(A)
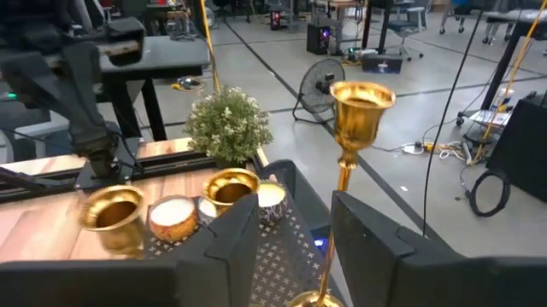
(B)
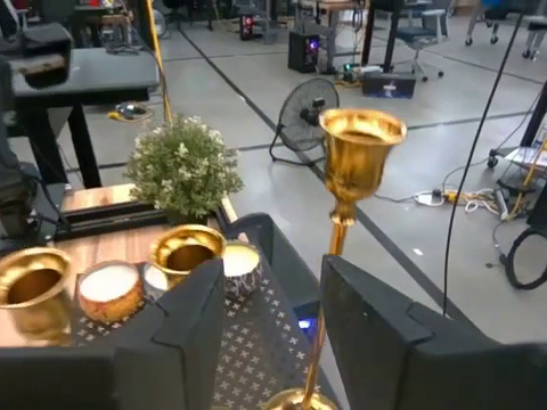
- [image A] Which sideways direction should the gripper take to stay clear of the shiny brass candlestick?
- Right.
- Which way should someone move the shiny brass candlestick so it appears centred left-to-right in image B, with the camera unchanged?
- Right.
